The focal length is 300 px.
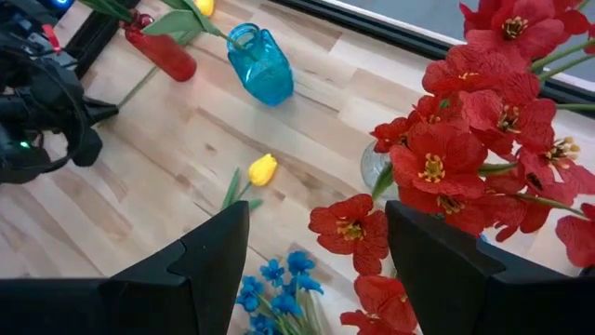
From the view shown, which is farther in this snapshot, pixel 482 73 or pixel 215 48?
pixel 215 48

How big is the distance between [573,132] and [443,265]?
400 mm

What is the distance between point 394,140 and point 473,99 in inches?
1.61

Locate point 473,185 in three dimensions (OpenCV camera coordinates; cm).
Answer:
(6.7, 0.8, 11.4)

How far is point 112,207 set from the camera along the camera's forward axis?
50.5 cm

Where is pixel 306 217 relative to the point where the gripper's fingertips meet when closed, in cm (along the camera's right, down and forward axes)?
(0.2, 5.1, 30.1)

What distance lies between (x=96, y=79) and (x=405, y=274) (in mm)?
708

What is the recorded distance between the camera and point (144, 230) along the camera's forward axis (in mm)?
475

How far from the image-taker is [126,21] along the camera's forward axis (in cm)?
42.2

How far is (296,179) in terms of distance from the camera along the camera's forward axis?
430 mm

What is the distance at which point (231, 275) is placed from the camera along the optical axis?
0.083m

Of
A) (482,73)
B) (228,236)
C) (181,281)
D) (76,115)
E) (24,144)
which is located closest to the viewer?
(181,281)

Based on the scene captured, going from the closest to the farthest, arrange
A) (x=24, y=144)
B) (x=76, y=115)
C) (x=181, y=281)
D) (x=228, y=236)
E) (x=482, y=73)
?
1. (x=181, y=281)
2. (x=228, y=236)
3. (x=482, y=73)
4. (x=24, y=144)
5. (x=76, y=115)

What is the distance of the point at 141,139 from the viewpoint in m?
0.529

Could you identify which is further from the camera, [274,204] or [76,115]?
[76,115]

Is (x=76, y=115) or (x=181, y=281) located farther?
(x=76, y=115)

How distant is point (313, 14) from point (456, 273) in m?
0.512

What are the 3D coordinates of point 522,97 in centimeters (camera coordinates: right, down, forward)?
(8.0, -2.4, 10.6)

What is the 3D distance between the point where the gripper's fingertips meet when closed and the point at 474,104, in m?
0.068

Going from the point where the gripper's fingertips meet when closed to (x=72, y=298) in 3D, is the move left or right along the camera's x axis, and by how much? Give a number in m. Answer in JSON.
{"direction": "left", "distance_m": 0.036}

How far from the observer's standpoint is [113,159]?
53.4 centimetres

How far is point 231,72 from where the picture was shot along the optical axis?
0.516 metres

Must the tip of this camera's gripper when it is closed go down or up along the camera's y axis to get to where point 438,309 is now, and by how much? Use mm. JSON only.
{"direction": "down", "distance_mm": 19}

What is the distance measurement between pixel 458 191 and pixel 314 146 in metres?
0.328

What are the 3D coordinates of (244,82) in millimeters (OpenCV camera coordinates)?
(-69, -108, 392)

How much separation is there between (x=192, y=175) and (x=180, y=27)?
0.870 feet

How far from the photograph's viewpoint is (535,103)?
4.09 inches
